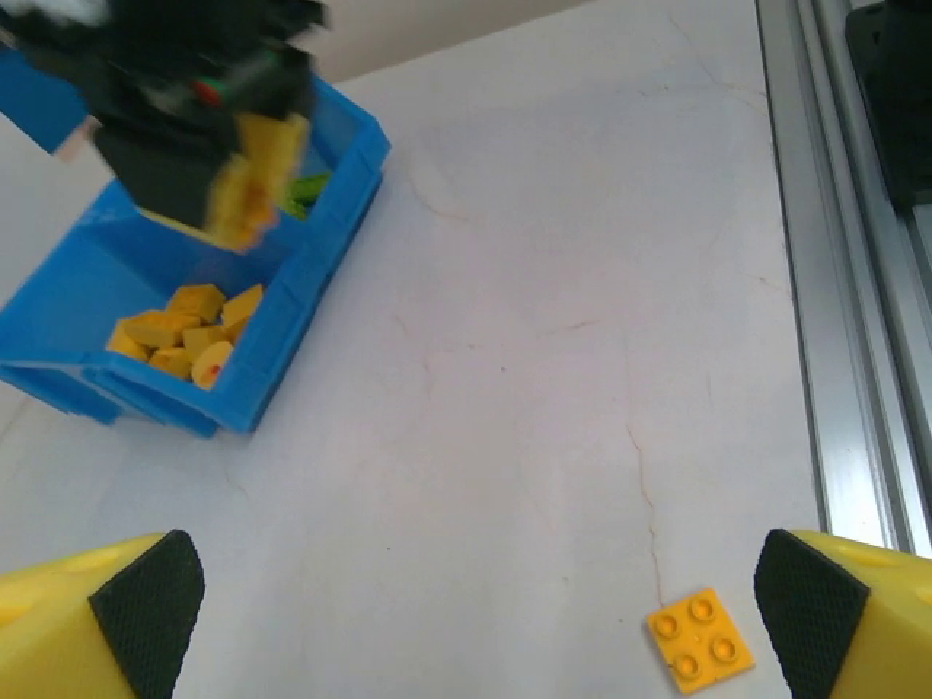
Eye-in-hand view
<question>fingertips to the flat four-stud orange-yellow plate near (699,638), forward component along the gripper's axis only?</question>
<answer>8.9 cm.</answer>
<question>Measure the sideways offset of the flat four-stud orange-yellow plate near (699,638) from the jaws.</question>
<answer>Right: 9.3 cm.</answer>
<question>Report the flat four-stud orange-yellow plate near (699,638)'s offset above or below the gripper's aim line in the tool frame.</question>
<answer>Down: 13.4 cm.</answer>
